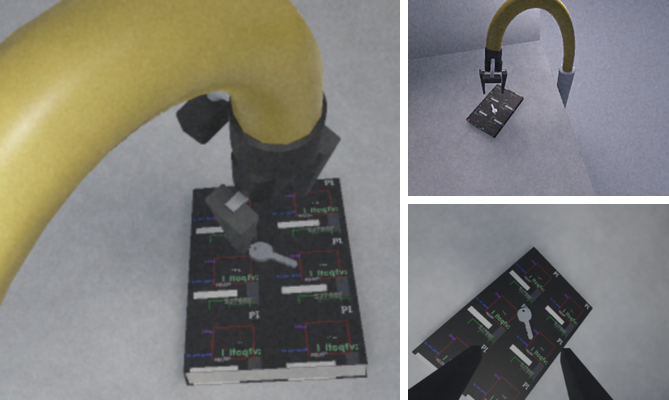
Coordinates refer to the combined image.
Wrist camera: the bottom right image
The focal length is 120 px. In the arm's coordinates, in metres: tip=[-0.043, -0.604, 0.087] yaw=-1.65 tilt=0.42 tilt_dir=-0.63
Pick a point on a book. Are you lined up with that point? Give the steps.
Book: at (508, 334)
Going straight down, the gripper lands at: (514, 338)
Error right in the picture ≈ -0.010 m
Error up in the picture ≈ 0.006 m
Picture right, in the arm's axes = (cos(yaw), sin(yaw)) = (cos(-1.65), sin(-1.65)) = (-0.079, -0.997)
Picture up, in the arm's axes = (-sin(yaw), cos(yaw)) = (0.997, -0.079)
Move = error right × picture right + error up × picture up = -0.010 × (-0.079, -0.997) + 0.006 × (0.997, -0.079) = (0.007, 0.009) m
Goal = tip + move = (-0.043, -0.604) + (0.007, 0.009) = (-0.036, -0.595) m
Distance to move = √(0.007² + 0.009²) = 0.011 m
Lined up (within 0.02 m)? 0.011 < 0.02, so yes
